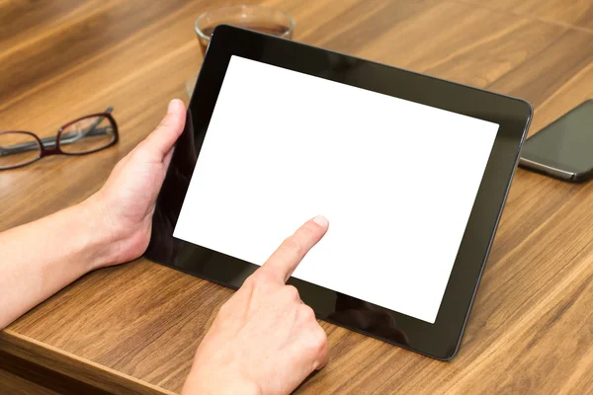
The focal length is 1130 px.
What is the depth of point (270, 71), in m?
0.830
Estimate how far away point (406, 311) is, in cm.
78.4
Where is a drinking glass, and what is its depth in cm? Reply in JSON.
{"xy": [241, 21], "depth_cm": 106.6}
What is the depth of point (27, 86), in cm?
105.7
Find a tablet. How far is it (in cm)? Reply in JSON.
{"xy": [347, 174], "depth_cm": 80.1}
